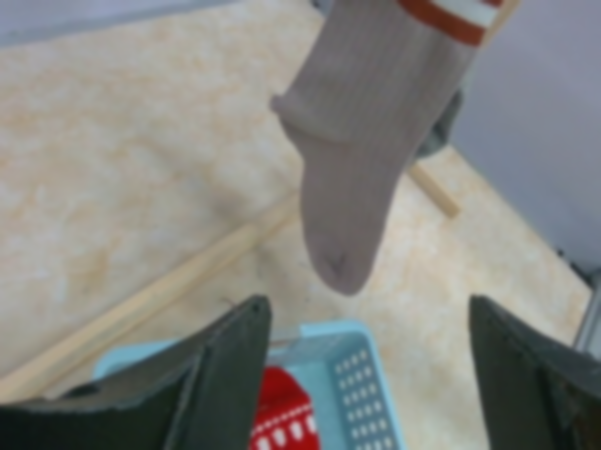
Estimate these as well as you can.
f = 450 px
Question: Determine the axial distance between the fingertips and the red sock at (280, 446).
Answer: 28 mm

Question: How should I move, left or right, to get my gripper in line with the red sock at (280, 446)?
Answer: left

